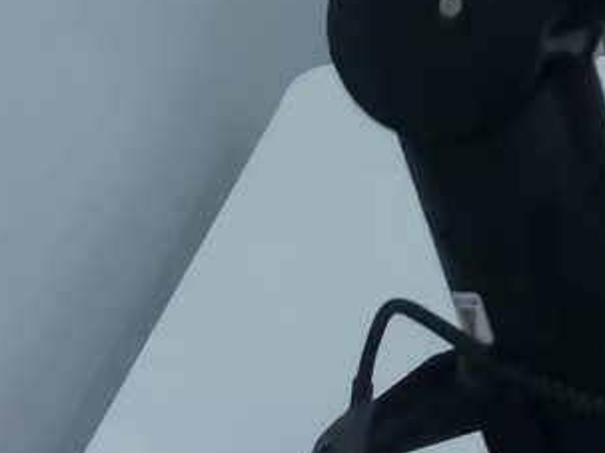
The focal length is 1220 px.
Depth of pixel (x=408, y=266) from the viewer (centimetres)? -> 74.7 centimetres
Could you estimate how far pixel (x=522, y=236) is from the camera (centimetres)? -> 31.7 centimetres
Give the depth of pixel (x=158, y=124) relative to the camera. (Unit: centimetres) -> 89.6 centimetres
From this vantage point, how far off is pixel (x=100, y=220) (centimetres)? -> 83.9 centimetres
Depth of pixel (x=208, y=124) from the viewer (centimetres)? -> 95.8 centimetres
farther from camera: pixel (x=582, y=264) or pixel (x=260, y=284)? -> pixel (x=260, y=284)
